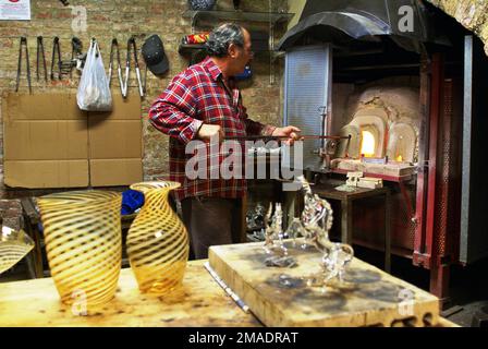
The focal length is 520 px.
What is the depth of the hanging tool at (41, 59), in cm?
412.1
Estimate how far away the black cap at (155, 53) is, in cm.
429.3
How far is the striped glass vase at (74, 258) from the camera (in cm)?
118.7
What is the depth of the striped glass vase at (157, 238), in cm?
129.9
